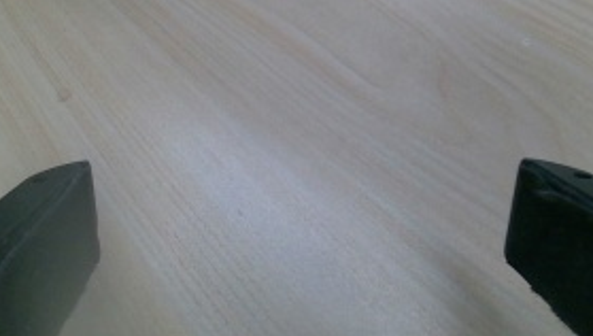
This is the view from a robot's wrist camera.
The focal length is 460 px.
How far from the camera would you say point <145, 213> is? approximately 136 millimeters
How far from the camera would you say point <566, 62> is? approximately 154 millimeters
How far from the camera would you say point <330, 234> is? approximately 130 millimeters
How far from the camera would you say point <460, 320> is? approximately 117 millimeters
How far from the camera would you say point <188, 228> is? approximately 133 millimeters
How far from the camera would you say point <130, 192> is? approximately 140 millimeters
